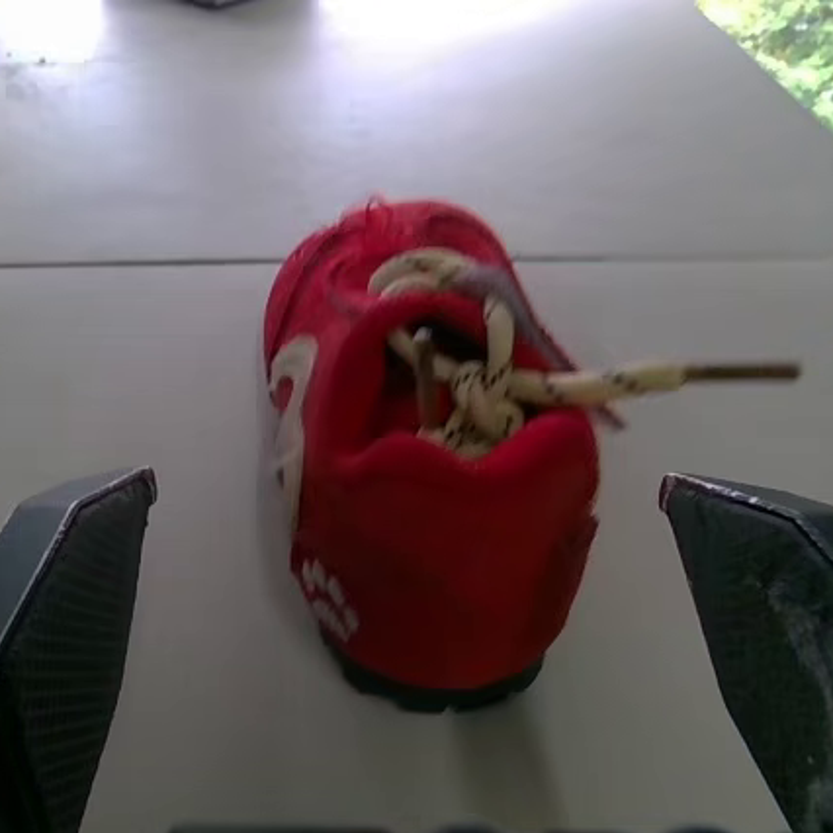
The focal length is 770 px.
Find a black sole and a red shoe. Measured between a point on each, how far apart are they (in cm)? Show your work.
Black sole: at (411, 699), depth ≈ 15.1 cm
Red shoe: at (438, 558), depth ≈ 12.4 cm
Difference across the image ≈ 3.1 cm
Depth difference = 15.1 - 12.4 = 2.7 cm
Straight-line distance = √(difference across the image² + depth difference²) = √(3.1² + 2.7²) = 4.1 cm
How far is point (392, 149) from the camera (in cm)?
34.9
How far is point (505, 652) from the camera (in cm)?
13.6
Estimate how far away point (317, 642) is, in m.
0.162
